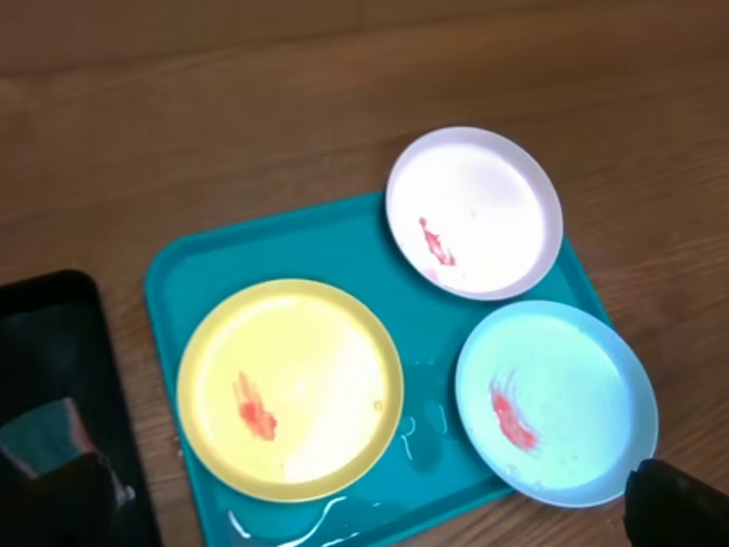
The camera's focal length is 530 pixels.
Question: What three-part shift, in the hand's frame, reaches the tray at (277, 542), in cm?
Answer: 7.4 cm left / 28.4 cm down / 21.4 cm forward

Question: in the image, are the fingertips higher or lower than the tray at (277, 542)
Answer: higher

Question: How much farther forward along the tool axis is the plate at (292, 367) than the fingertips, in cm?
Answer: 31.7 cm

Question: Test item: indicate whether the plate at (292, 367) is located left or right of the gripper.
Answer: left

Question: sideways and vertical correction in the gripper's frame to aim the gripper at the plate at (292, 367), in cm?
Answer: 7.0 cm left / 18.8 cm down

